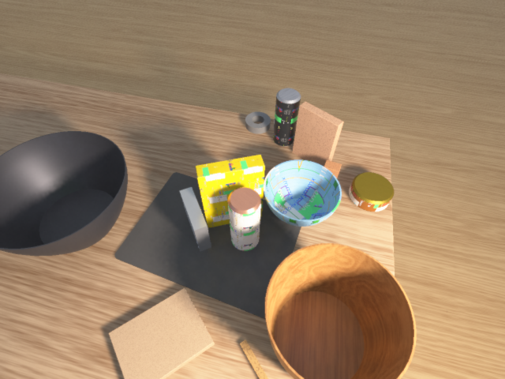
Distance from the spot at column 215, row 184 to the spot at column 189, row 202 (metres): 0.074
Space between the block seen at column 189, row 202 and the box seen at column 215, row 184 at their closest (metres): 0.007
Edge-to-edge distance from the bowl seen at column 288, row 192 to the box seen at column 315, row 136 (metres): 0.058
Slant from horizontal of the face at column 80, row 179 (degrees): 58
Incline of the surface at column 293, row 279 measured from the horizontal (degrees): 82
